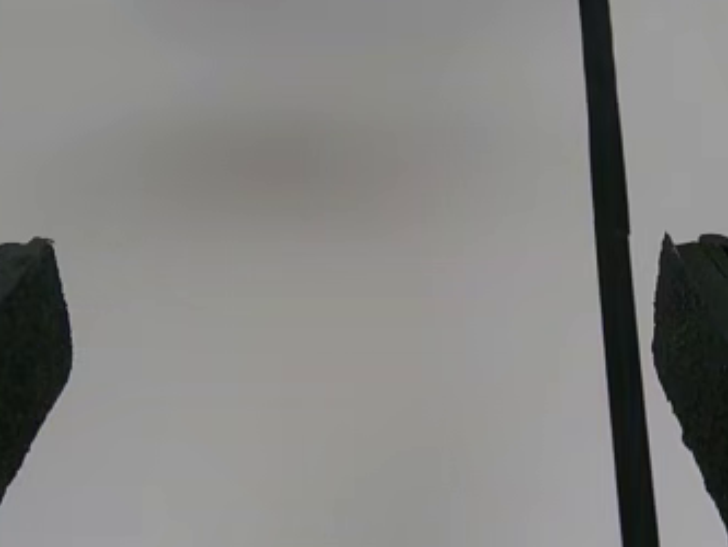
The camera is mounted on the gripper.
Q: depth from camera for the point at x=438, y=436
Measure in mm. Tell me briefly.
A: The z-distance from the camera to the point at x=438, y=436 is 429 millimeters.
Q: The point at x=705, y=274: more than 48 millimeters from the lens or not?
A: Yes.
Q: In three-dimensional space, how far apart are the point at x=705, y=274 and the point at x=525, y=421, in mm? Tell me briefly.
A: Between the point at x=705, y=274 and the point at x=525, y=421, the distance is 338 millimeters.
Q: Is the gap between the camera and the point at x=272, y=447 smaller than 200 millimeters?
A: No.
